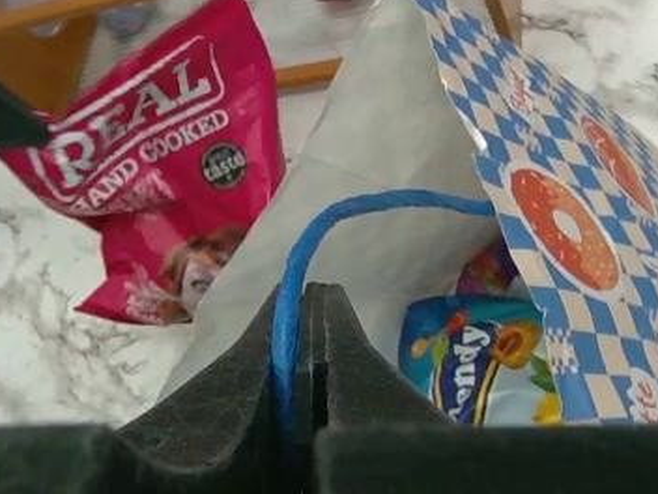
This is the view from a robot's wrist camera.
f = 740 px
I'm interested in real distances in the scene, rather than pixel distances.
<question>Please compute the straight-line distance between pixel (55, 442) and pixel (47, 75). Answer in a sentence.</question>
<answer>The Euclidean distance from pixel (55, 442) to pixel (47, 75) measures 0.799 m.</answer>
<question>Is it the case that pixel (378, 360) is closer to the camera than pixel (42, 395)?</question>
<answer>Yes</answer>
<question>the depth at pixel (55, 442)? Answer in a sentence.</question>
<answer>In this image, the depth of pixel (55, 442) is roughly 0.034 m.</answer>
<question>Camera-to-pixel (47, 75) range? Answer in a sentence.</question>
<answer>The distance between the lens and pixel (47, 75) is 0.759 m.</answer>
<question>Find the distance between pixel (55, 96) and the camera. Answer in a sentence.</question>
<answer>The estimated depth of pixel (55, 96) from the camera is 0.767 m.</answer>
